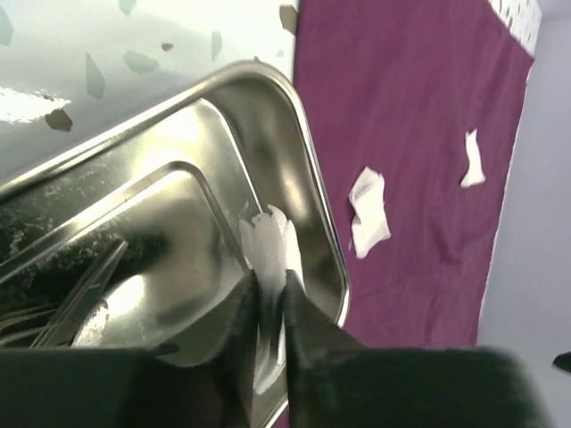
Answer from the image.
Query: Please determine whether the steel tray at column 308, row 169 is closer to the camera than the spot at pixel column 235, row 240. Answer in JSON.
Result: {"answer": true}
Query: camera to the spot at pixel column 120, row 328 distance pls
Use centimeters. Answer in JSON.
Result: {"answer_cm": 14.9}
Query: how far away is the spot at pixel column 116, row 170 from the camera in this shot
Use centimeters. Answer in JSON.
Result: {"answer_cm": 13.6}
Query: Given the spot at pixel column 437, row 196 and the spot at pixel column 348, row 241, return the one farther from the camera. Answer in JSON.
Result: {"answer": "spot at pixel column 437, row 196"}
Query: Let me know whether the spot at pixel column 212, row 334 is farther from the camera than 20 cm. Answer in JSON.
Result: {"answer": false}
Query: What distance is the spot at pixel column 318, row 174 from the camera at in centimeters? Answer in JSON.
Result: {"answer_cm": 16.2}
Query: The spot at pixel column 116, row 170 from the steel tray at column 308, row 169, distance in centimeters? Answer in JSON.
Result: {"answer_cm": 8.0}
